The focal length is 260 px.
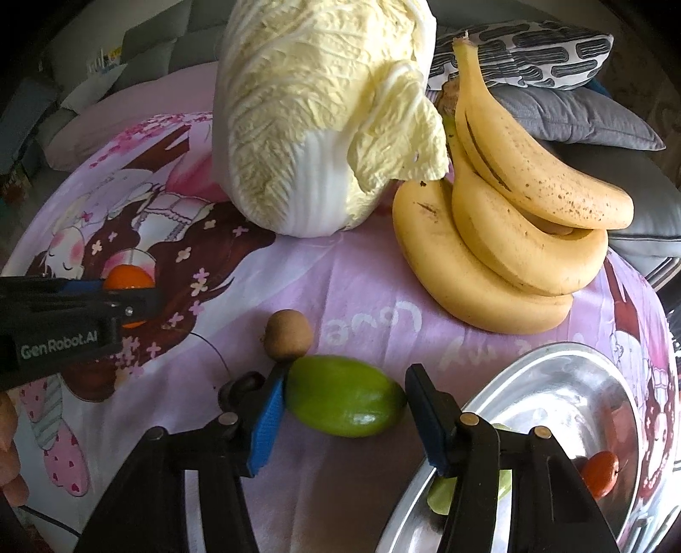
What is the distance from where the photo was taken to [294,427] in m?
0.118

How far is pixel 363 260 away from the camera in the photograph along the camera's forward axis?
164 mm

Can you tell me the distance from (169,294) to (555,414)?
277 mm

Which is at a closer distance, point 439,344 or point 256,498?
point 256,498

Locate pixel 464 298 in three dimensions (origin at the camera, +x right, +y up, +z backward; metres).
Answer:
(0.067, 0.000, -0.138)

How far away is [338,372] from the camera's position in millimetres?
102

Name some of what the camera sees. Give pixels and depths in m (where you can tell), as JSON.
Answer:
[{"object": "cabbage", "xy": [324, 115], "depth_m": 0.080}, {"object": "green mango", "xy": [343, 396], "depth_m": 0.097}, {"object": "metal tray", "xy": [553, 383], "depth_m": 0.124}, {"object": "kiwi", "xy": [289, 335], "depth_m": 0.122}, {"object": "small red fruit", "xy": [600, 472]}]

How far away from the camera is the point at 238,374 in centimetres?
12.8

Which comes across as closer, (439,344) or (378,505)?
(378,505)

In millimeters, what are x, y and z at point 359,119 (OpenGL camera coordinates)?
(5, 67, -80)

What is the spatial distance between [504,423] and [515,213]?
0.120 meters

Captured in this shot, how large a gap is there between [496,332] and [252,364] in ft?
0.504

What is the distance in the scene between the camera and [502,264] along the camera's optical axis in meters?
0.119

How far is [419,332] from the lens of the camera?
146 mm

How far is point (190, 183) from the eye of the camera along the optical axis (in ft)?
0.639

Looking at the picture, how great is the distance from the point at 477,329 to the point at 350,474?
0.115m

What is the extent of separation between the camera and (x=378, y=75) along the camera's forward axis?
0.224 feet

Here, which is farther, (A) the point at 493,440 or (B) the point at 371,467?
(B) the point at 371,467
